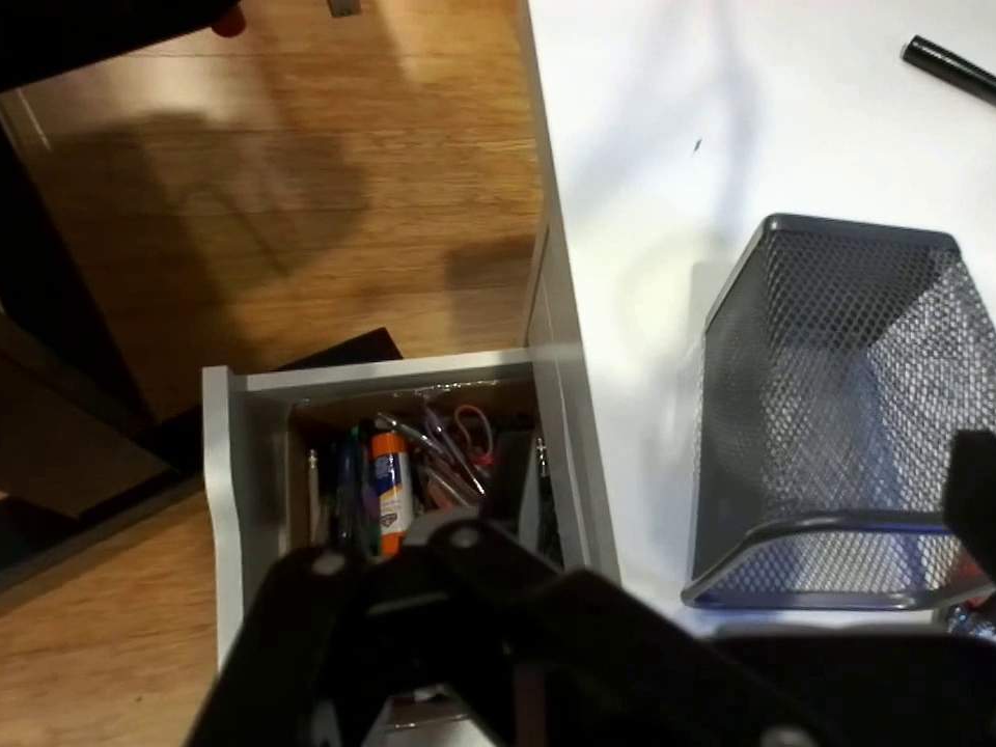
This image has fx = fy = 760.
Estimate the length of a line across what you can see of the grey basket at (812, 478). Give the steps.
True size ≈ 13.6 cm
Edges: (868, 607), (899, 228)
Apparent size = √((899 − 868)² + (607 − 228)²) = 380 px
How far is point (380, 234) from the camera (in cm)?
112.0
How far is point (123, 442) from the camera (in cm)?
68.9
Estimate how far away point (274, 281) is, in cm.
107.1
